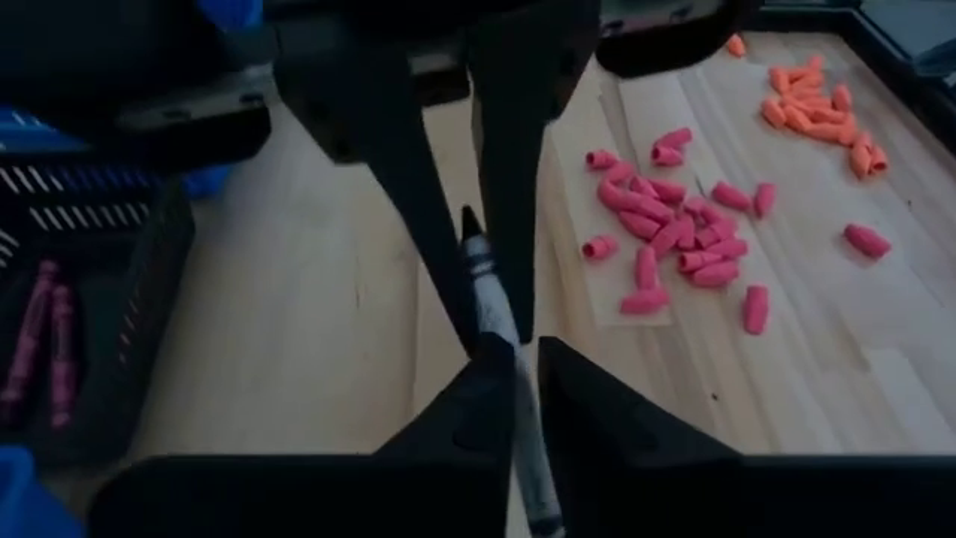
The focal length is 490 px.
<question>Quick sanity check: is the grey crayon located at x=496, y=320 closer than 0.03 m to the end effector tips?
a. Yes b. No</question>
<answer>a. Yes</answer>
